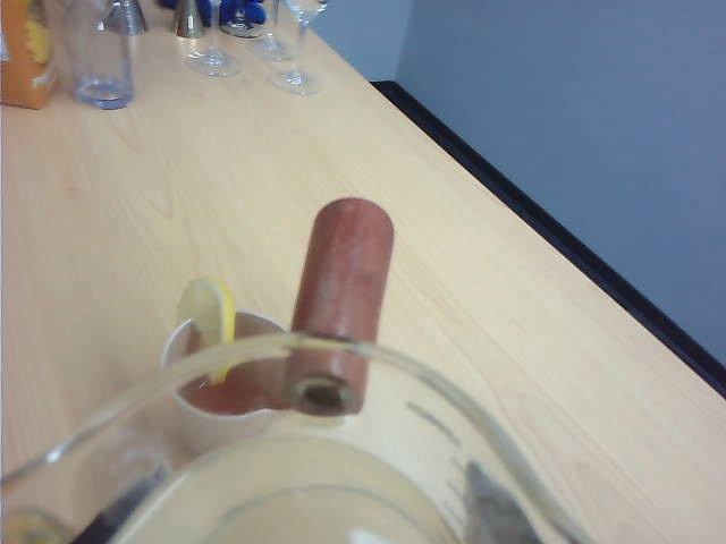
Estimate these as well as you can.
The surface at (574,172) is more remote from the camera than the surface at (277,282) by 137cm.
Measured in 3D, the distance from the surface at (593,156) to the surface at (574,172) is 9cm.
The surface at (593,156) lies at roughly 176cm from the camera.
